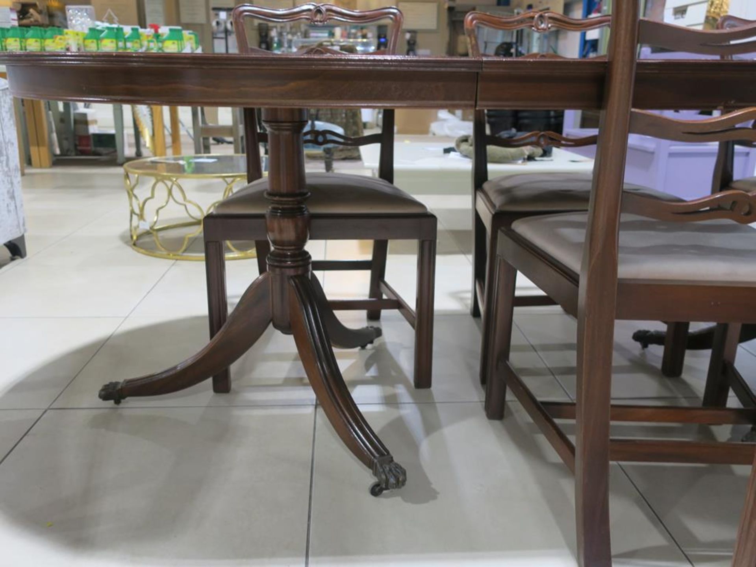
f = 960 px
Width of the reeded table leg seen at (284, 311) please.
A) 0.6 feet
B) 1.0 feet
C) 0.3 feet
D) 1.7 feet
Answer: D
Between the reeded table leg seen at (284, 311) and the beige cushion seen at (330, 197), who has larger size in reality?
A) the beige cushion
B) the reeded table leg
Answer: B
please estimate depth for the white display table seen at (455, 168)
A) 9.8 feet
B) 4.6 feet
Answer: A
